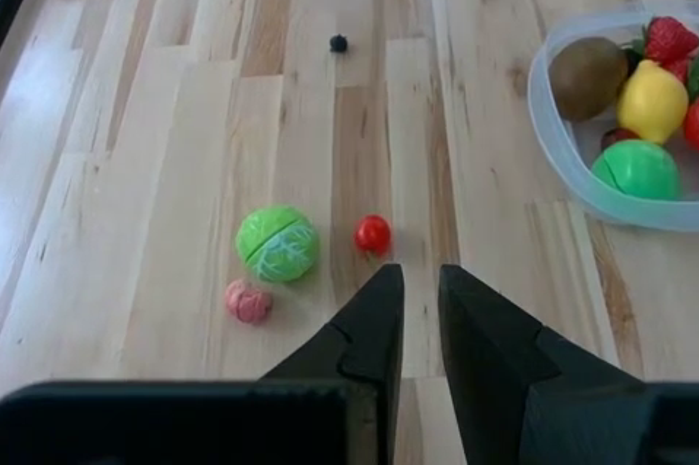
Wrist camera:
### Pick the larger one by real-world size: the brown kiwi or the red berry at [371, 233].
The brown kiwi

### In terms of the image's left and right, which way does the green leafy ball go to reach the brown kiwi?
Right

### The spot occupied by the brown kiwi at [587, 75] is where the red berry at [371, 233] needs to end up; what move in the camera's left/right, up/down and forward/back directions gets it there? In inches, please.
Right: 6 inches, then up: 4 inches, then forward: 1 inch

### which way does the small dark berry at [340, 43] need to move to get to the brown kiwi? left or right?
Right

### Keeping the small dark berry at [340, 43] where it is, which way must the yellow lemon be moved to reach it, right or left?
Left

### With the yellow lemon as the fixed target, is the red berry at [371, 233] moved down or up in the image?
Up

